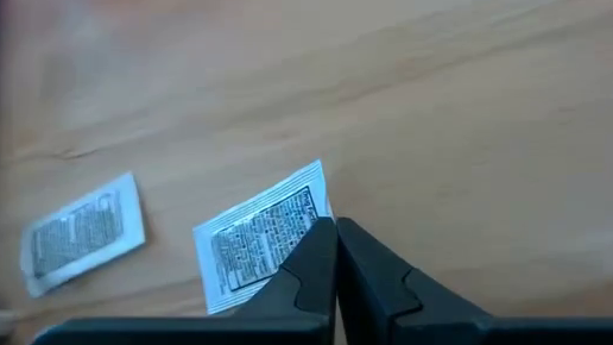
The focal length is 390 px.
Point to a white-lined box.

I don't see the white-lined box anywhere in the frame.

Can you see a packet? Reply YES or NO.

YES

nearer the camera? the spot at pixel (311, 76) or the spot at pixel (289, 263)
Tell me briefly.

The spot at pixel (289, 263) is nearer the lens.

